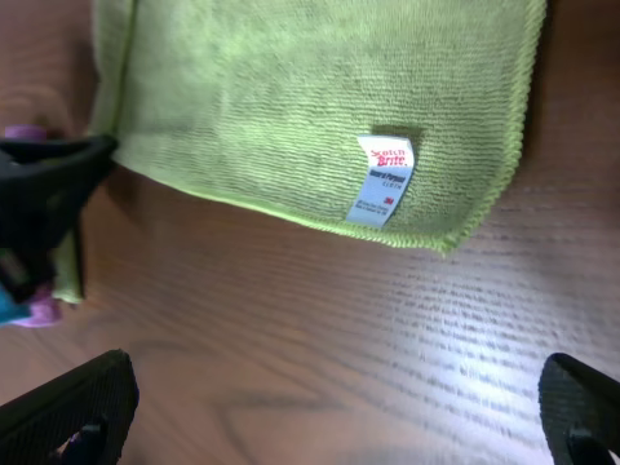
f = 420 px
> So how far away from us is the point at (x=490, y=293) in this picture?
0.145 m from the camera.
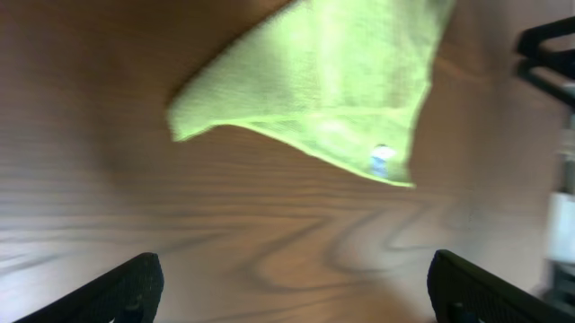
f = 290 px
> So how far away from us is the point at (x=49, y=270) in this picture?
0.172 m from the camera.
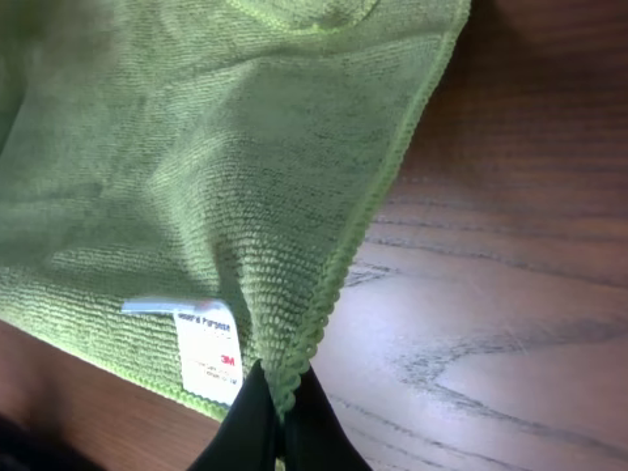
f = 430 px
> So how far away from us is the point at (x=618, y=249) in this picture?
0.153 m from the camera.
